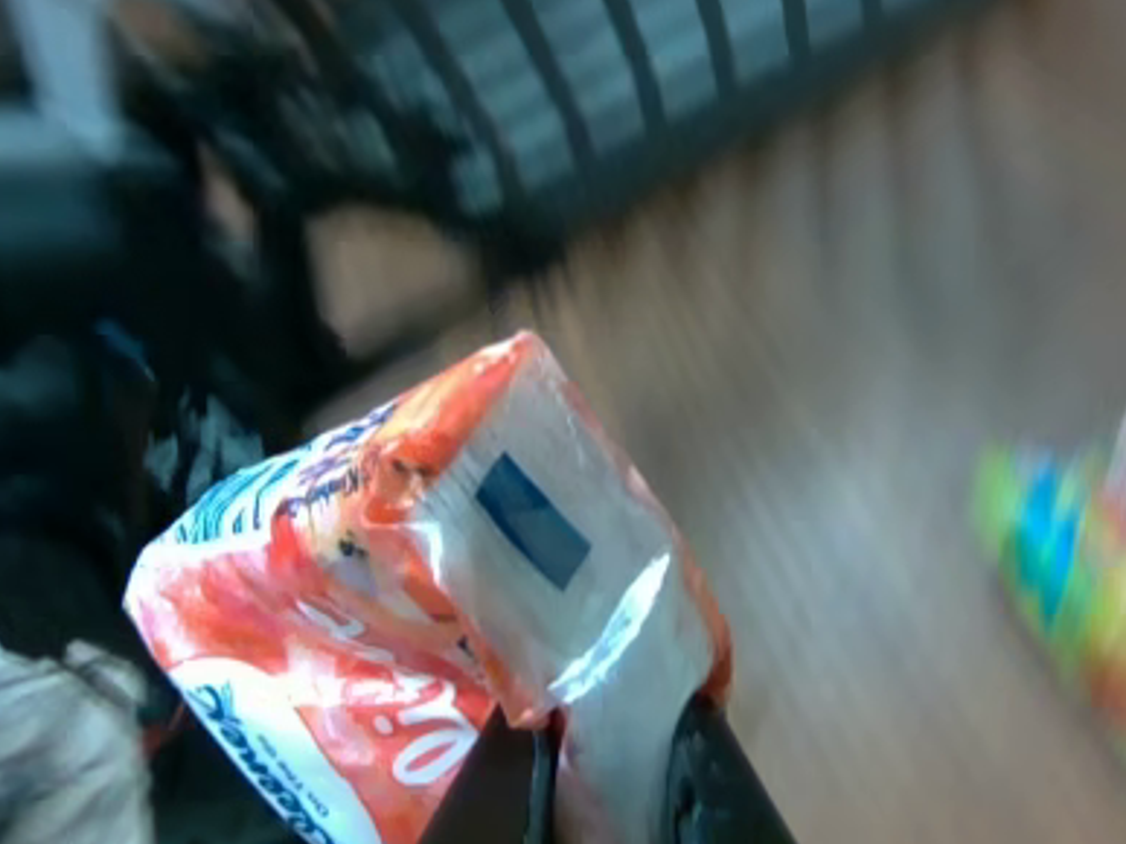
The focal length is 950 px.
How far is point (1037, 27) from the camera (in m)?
0.387
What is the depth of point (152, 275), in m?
0.246
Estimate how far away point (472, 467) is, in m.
0.082
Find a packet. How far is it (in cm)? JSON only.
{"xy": [434, 568], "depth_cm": 7.6}
